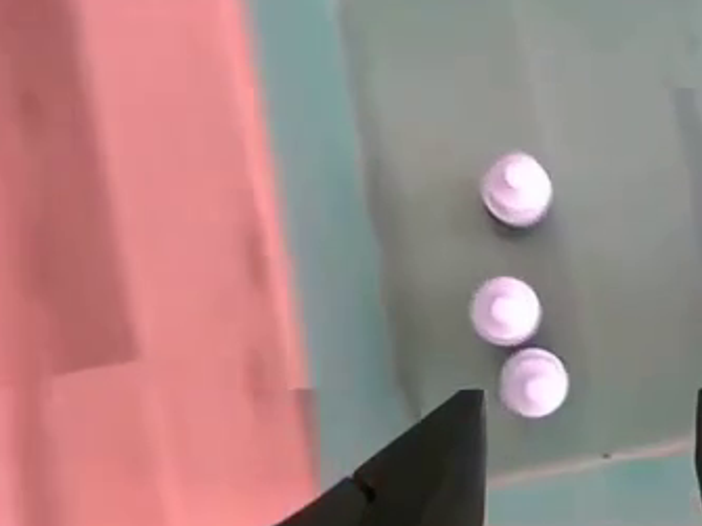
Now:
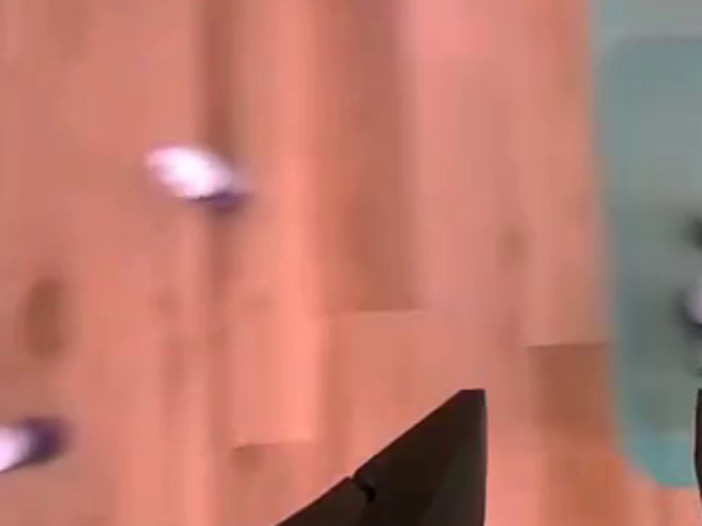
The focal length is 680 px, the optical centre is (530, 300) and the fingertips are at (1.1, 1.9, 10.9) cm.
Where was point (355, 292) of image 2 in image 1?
[46, 347]
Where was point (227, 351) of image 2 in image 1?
out of view
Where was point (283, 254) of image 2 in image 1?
out of view
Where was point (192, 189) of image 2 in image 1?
out of view
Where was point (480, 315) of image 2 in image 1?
[218, 356]
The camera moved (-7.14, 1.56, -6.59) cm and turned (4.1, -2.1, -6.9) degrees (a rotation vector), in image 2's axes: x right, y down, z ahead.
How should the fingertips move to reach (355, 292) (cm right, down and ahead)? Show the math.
Same point in image 1: (46, 347)
Lens distortion: small
Without the rotation = (46, 347) rotated by (-4.1, 2.1, 6.9) degrees = (76, 338)
Shift in x = 76 - 355 = -279 px
Pixels from centre = 76 - 530 = -454 px
Depth = (focal length × move right - pixels from centre × move ahead) / shift = (680 × (-7.14) - (-454) × (-6.59)) / (-279) = (-4855.2 - 2991.86) / (-279) = -7847.06 / (-279) = 28.1 cm
Right of the camera = (x - centre x) × depth / focal length = (355 - 530) × 28.1 / 680 = -7.2 cm
Down from the camera = (y - centre y) × depth / focal length = (292 - 300) × 28.1 / 680 = -0.3 cm
Offset = (right, down, depth) - fingertips = (-7.2, -0.3, 28.1) - (1.1, 1.9, 10.9) = (-8.3, -2.2, 17.2) cm
Between the fingers? no
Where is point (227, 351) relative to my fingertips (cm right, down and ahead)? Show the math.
Same point in image 1: out of view, so can't triangulate
Estimated depth ≈ 27.4 cm
Right of the camera = (x - centre x) × depth / focal length = (227 - 530) × 27.4 / 680 = -12.2 cm
Down from the camera = (y - centre y) × depth / focal length = (351 - 300) × 27.4 / 680 = 2.1 cm
Offset = (right, down, depth) - fingertips = (-12.2, 2.1, 27.4) - (1.1, 1.9, 10.9) = (-13.3, 0.2, 16.5) cm
Between the fingers? no
